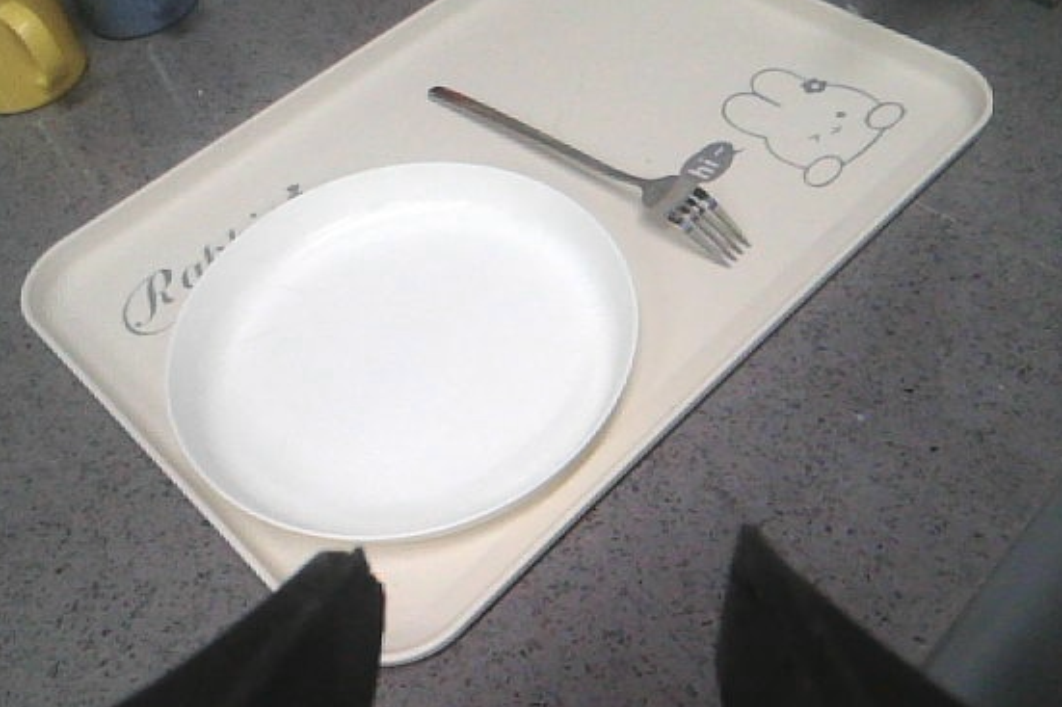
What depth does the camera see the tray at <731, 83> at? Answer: ~0.460 m
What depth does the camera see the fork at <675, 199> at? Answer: ~0.398 m
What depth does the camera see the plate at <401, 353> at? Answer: ~0.379 m
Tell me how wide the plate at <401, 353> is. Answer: ~0.180 m
